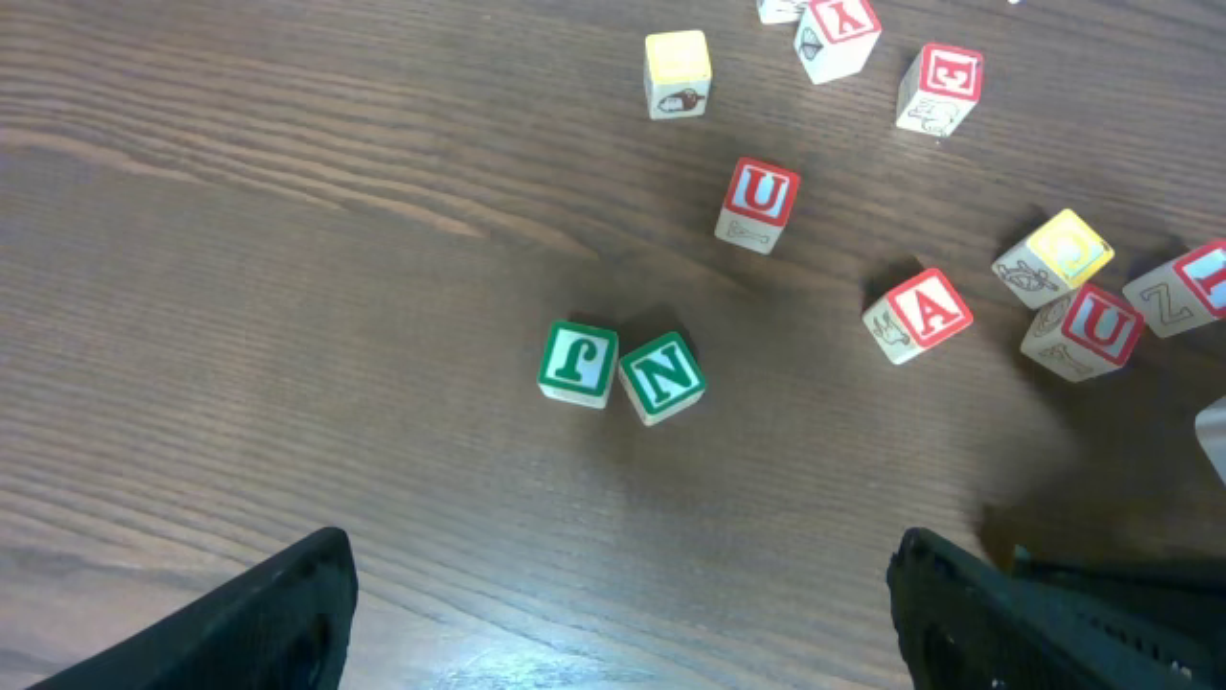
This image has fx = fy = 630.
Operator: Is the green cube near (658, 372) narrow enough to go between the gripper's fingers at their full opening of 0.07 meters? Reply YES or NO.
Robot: YES
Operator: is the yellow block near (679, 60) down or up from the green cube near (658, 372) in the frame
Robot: up
